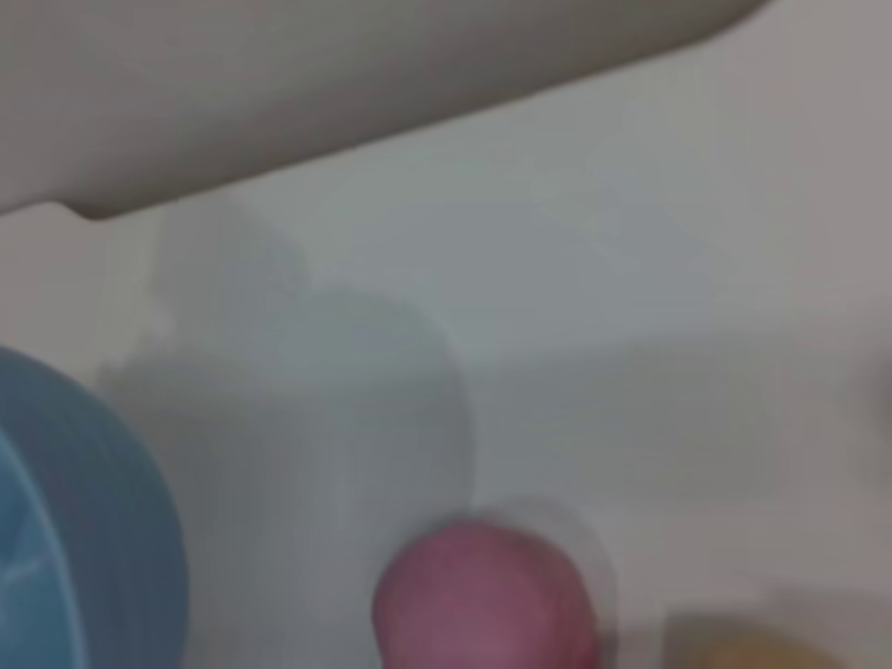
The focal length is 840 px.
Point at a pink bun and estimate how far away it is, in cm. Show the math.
Position in the image: (481, 600)
Edge pixels: (375, 595), (587, 595)
Size in the image = 587 - 375 = 212 px
Actual size ≈ 5.8 cm
Distance from the camera = focal length * actual size / size in the image = 840 * 5.8 / 212 = 23.0 cm
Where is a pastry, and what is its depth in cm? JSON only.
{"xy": [740, 644], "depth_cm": 21.7}
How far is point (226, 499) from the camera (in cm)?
32.6
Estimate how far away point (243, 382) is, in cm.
34.4
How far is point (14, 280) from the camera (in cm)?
45.0
